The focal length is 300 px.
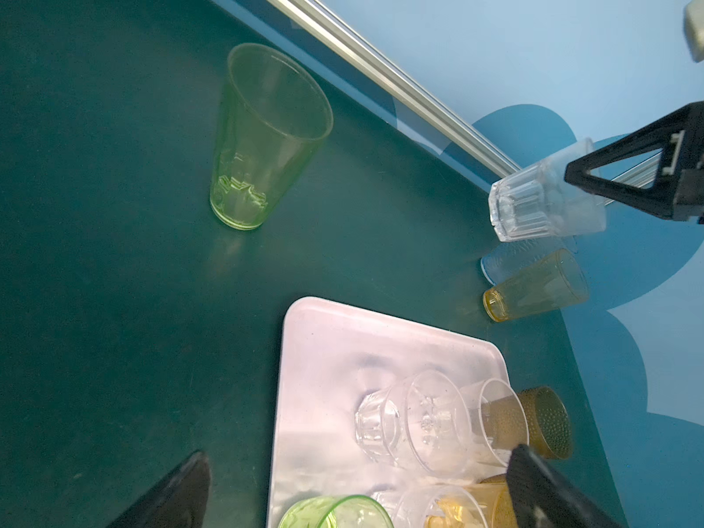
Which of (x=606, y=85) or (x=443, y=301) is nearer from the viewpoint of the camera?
(x=443, y=301)

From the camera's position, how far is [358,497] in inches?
7.89

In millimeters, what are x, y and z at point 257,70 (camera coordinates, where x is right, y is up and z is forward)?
(-72, 138, 237)

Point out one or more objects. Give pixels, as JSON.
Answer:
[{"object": "tall green glass", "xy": [262, 137]}, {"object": "short clear faceted glass", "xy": [537, 201]}, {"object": "tall amber glass", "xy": [537, 285]}]

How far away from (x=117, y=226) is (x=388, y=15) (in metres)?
0.464

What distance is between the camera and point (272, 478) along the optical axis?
234 mm

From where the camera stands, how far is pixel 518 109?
0.586m

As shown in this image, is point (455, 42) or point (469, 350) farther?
point (455, 42)

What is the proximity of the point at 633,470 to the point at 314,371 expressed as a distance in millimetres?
708

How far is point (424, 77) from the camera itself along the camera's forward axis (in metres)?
0.540

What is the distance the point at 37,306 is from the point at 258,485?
20.2cm

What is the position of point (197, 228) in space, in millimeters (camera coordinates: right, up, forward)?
(-149, 31, 291)

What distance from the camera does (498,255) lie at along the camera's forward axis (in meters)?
0.535

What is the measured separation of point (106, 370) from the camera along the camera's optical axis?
213 millimetres

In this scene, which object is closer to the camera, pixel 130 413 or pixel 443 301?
pixel 130 413

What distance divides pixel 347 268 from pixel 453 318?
0.644 feet

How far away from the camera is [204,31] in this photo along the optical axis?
0.394 m

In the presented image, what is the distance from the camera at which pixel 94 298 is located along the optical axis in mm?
227
